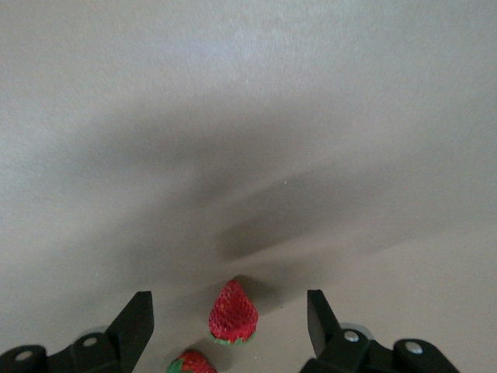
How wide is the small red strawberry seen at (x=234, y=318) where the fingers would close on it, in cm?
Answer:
Something like 2.9 cm.
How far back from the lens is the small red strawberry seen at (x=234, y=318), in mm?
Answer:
Roughly 184 mm.
